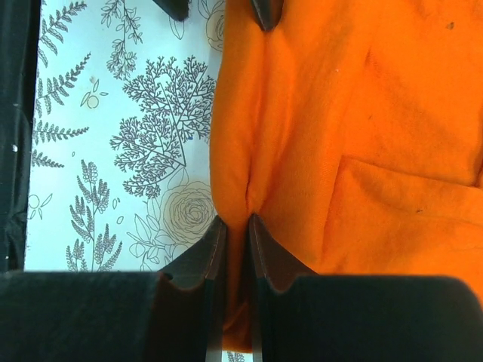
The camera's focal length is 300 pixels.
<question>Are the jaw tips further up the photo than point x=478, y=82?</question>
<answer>No.</answer>
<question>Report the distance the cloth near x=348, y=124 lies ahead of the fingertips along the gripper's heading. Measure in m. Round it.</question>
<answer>Approximately 0.03 m.</answer>
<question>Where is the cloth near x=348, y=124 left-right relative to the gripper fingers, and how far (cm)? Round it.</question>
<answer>Right 5 cm.</answer>
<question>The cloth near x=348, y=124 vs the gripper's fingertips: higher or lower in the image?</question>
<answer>Higher.</answer>
